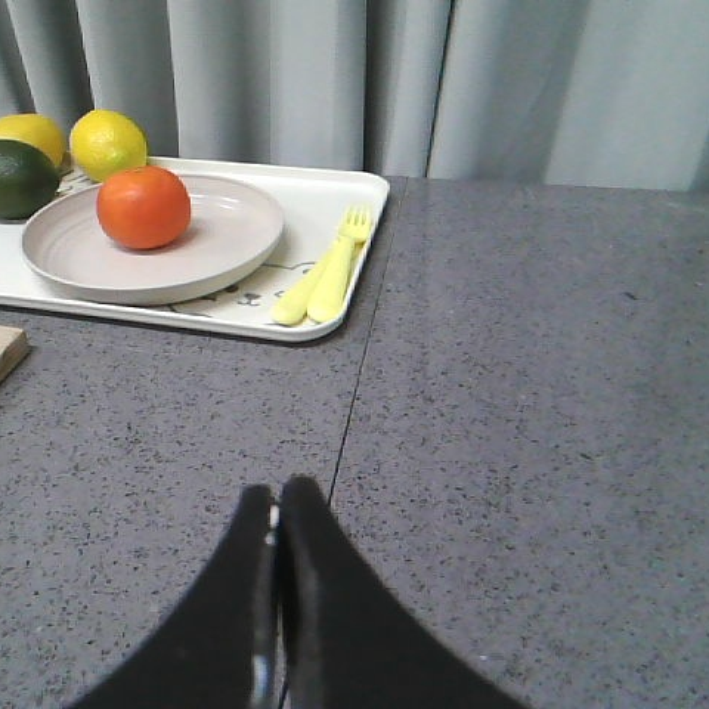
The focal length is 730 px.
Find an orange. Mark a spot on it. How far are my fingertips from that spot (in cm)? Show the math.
Where the fingertips would meet: pixel (293, 537), depth ≈ 11.7 cm
Orange: pixel (142, 203), depth ≈ 53.2 cm
Forward = object depth − fingertip depth = 53.2 − 11.7 = 41.5 cm
Right of the fingertips ≈ -9.9 cm
Down from the fingertips ≈ -13.0 cm
Distance = √(forward² + right² + down²) = √(41.5² + (-9.9)² + (-13.0)²) = 44.6 cm
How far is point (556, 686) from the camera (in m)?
0.274
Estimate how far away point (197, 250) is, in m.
0.560
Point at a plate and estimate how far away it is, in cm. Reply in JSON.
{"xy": [235, 232], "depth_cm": 58.2}
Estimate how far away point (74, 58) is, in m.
0.745
